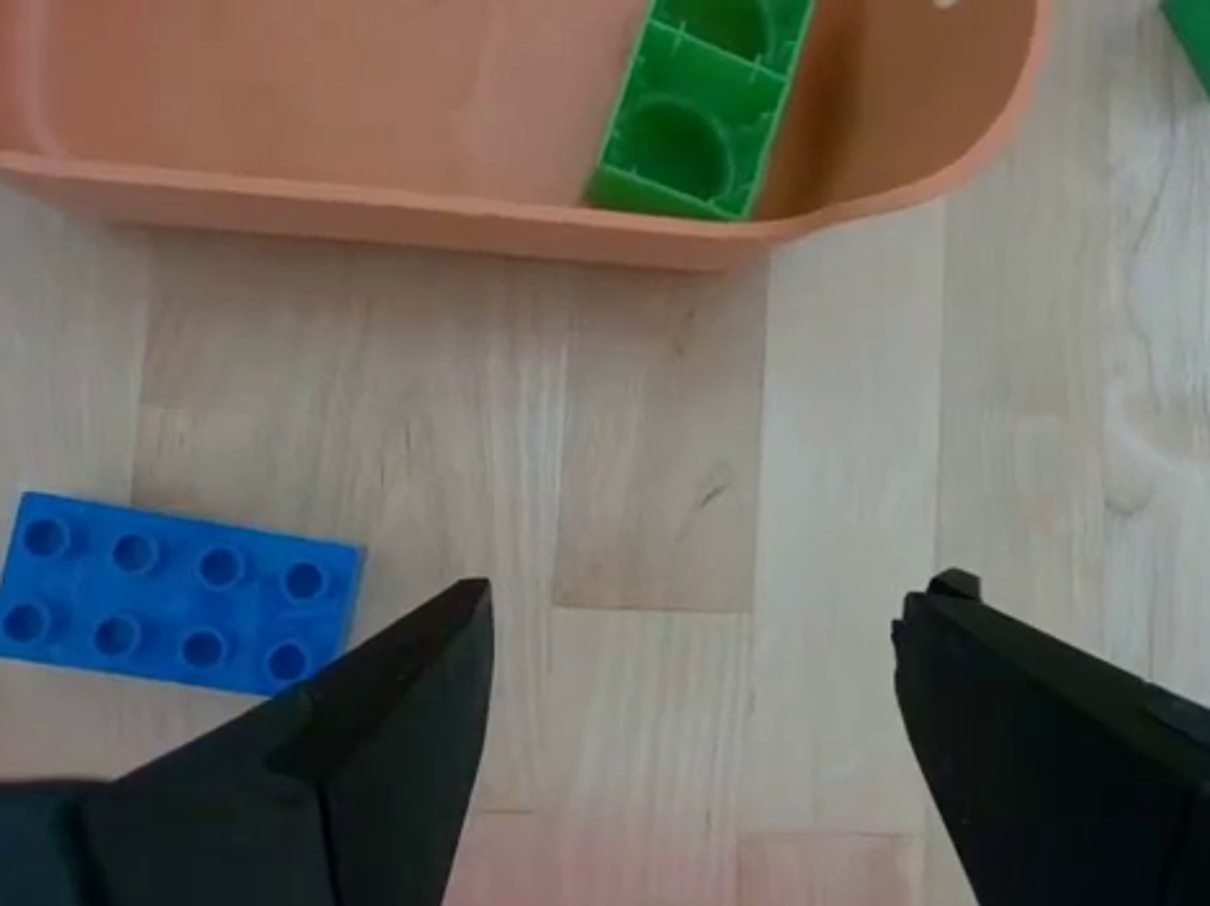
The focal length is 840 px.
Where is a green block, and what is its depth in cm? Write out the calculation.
Pixel: (696, 181)
Edge pixels: (627, 82), (779, 123)
Apparent span = √((779 − 627)² + (123 − 82)²) = 157 px
Real span ≈ 3.1 cm
Distance from the camera = focal length × real span ÷ apparent span = 840 × 3.1 ÷ 157 = 16.6 cm
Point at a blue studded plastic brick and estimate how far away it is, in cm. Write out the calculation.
Pixel: (153, 595)
Edge pixels: (2, 572), (345, 630)
Apparent span = √((345 − 2)² + (630 − 572)²) = 348 px
Real span ≈ 6.3 cm
Distance from the camera = focal length × real span ÷ apparent span = 840 × 6.3 ÷ 348 = 15.2 cm
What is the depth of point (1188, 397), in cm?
21.8
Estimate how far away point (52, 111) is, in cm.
17.8
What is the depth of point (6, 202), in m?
0.177
